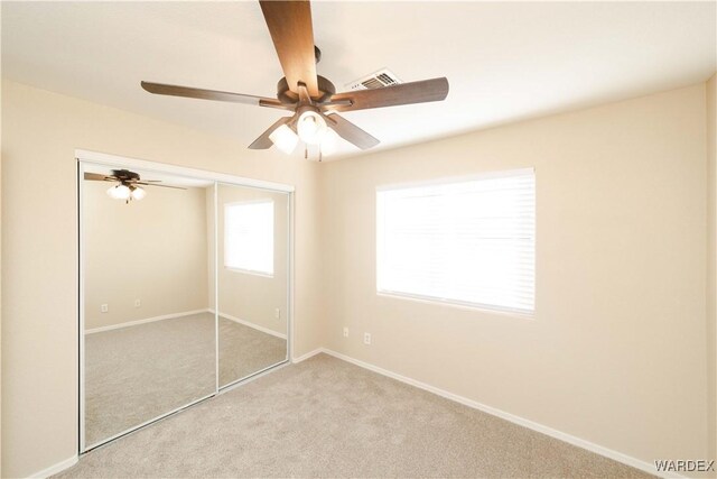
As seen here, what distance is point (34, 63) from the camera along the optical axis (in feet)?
4.99

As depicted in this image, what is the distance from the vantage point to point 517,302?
7.64 ft

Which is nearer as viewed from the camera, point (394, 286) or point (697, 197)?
point (697, 197)

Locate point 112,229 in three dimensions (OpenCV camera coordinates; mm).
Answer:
(-1921, -79, 2176)

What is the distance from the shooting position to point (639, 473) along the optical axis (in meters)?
1.80

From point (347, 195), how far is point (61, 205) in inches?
95.8

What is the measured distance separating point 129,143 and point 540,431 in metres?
3.87

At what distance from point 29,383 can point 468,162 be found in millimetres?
3527

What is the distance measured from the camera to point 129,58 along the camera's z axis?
1484 millimetres

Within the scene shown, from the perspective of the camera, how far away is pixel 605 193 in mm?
1946

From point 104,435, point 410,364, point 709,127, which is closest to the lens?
point 709,127

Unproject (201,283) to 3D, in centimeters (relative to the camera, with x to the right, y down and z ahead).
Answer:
(-153, 43, 271)

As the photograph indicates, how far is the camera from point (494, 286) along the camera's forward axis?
95.9 inches

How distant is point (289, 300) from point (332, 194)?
1.41 metres

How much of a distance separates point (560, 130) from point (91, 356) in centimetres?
385

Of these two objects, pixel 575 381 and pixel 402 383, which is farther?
pixel 402 383

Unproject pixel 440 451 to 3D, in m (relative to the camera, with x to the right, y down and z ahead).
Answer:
(0.58, 1.50, 1.97)

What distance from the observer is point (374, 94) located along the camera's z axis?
1184mm

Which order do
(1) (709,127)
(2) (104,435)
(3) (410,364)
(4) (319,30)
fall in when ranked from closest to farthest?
(4) (319,30), (1) (709,127), (2) (104,435), (3) (410,364)

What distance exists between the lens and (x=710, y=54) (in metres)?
1.42

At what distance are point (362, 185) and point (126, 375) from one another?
110 inches

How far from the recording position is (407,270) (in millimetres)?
3008
